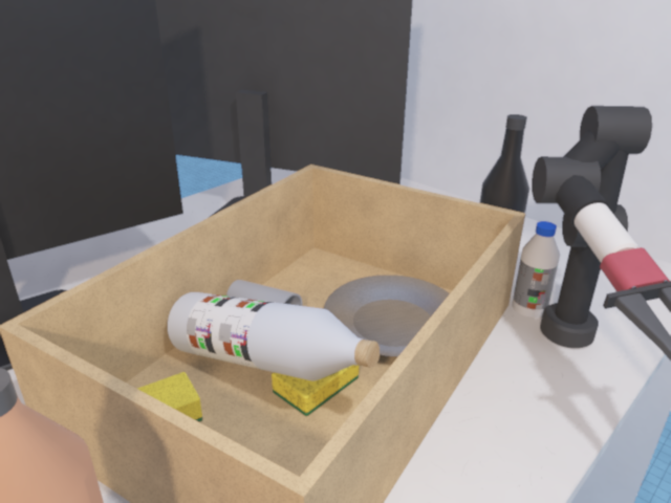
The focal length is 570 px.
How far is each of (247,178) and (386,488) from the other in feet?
2.383

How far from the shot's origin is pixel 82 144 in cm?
81.8

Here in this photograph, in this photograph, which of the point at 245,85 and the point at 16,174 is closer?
the point at 16,174

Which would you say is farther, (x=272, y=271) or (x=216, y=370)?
(x=272, y=271)

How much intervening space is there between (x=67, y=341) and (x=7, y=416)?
1.214ft

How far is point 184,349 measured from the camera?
0.799 metres

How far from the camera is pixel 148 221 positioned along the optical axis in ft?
3.044

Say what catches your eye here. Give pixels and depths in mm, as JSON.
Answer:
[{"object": "plate", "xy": [386, 308], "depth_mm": 932}, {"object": "bottle", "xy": [537, 271], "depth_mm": 886}, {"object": "monitor", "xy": [288, 84], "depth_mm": 1071}]

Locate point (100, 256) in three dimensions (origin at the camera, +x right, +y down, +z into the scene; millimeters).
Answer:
(-454, 9, 1093)

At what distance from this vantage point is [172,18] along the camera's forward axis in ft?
3.575

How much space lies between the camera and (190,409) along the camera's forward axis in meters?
0.697

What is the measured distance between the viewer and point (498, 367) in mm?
817

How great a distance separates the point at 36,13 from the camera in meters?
0.722

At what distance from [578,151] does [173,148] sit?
0.597m

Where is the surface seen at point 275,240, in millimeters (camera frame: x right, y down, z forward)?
(-106, -19, 1000)

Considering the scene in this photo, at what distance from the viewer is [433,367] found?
25.48 inches

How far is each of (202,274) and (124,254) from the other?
323 mm

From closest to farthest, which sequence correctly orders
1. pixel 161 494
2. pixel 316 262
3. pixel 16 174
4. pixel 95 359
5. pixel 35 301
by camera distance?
pixel 161 494 → pixel 95 359 → pixel 16 174 → pixel 35 301 → pixel 316 262
